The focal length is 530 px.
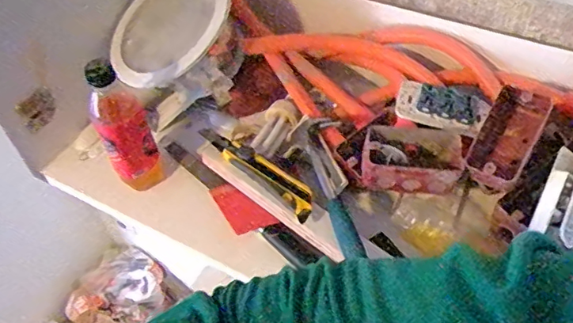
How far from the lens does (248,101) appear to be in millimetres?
732

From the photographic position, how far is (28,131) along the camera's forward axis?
2.307 feet

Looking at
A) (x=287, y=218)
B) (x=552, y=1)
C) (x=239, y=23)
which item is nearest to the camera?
(x=552, y=1)

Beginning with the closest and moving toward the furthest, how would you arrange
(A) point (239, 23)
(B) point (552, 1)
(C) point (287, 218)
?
(B) point (552, 1) → (C) point (287, 218) → (A) point (239, 23)

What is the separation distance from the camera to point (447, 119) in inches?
24.06

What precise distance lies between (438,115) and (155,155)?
34.6cm

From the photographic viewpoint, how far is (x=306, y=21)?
2.259 ft

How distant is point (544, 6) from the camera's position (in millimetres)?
216

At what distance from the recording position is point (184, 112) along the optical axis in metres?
0.732

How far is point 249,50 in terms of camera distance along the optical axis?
2.254 feet

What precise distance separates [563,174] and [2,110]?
2.119ft

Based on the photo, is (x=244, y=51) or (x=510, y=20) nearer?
(x=510, y=20)

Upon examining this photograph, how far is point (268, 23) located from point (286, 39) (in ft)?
0.110

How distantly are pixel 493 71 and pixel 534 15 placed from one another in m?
0.479

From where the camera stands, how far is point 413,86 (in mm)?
616

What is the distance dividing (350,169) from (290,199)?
0.256ft

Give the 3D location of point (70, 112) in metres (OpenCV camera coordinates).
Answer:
(-0.287, -0.066, 0.711)

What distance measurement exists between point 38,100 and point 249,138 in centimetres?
27.1

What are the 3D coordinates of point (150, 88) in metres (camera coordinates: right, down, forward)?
(-0.166, -0.089, 0.652)

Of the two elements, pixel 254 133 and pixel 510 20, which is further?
pixel 254 133

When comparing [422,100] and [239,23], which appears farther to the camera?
[239,23]

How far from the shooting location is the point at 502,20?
0.747ft

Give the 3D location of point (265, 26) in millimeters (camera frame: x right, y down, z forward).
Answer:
(-27, -171, 678)
